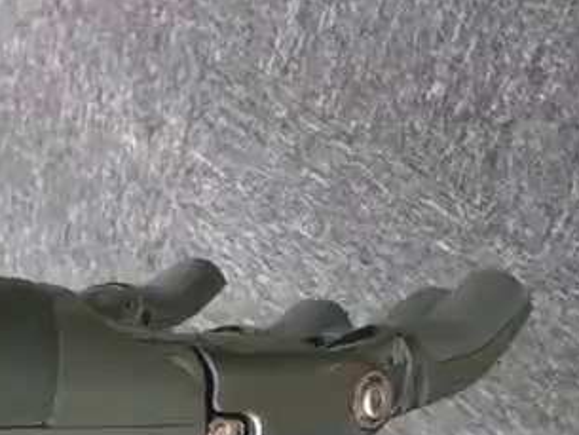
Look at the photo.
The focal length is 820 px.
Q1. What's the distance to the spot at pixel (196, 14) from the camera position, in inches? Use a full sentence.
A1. Measured from the camera, the spot at pixel (196, 14) is 34.6 inches away.

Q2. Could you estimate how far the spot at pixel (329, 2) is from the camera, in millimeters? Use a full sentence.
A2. The spot at pixel (329, 2) lies at roughly 772 millimeters from the camera.

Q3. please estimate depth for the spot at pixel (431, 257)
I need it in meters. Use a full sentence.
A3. The spot at pixel (431, 257) has a depth from the camera of 0.790 meters.

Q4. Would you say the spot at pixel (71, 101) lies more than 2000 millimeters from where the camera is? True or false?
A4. false

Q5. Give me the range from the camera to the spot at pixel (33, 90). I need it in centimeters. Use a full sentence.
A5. The distance between the lens and the spot at pixel (33, 90) is 109.8 centimeters.

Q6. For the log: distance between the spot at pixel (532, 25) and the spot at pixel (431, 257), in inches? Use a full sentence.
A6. Measured point to point, the spot at pixel (532, 25) and the spot at pixel (431, 257) are 9.5 inches apart.

